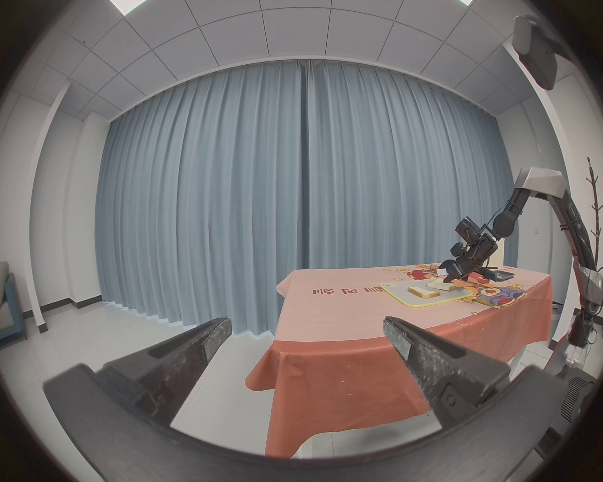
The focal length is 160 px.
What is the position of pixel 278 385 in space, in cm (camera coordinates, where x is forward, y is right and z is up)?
(20.8, -3.7, -23.2)

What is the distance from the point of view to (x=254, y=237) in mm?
1316

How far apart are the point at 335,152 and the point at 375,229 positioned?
728 millimetres

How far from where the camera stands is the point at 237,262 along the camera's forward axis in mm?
1331

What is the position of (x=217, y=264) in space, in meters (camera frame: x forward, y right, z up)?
(1.333, -0.736, -0.211)

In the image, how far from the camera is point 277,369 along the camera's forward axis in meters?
0.222

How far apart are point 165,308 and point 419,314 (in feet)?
6.645

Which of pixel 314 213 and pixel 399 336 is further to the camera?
pixel 314 213

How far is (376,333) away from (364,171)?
134.2 centimetres

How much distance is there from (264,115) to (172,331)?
2275 millimetres

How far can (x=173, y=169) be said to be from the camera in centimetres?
127.5

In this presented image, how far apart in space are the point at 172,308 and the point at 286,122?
2127 millimetres

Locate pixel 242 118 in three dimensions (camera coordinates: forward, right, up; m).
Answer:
(1.269, -0.563, 1.156)

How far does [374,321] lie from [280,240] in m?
1.060

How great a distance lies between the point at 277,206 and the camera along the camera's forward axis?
1288 millimetres

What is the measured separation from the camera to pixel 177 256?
131.8 cm

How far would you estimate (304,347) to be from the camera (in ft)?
0.787

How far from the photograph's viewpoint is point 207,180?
128.3 centimetres

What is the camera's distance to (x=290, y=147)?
4.168 feet

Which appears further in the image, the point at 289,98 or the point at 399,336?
the point at 289,98
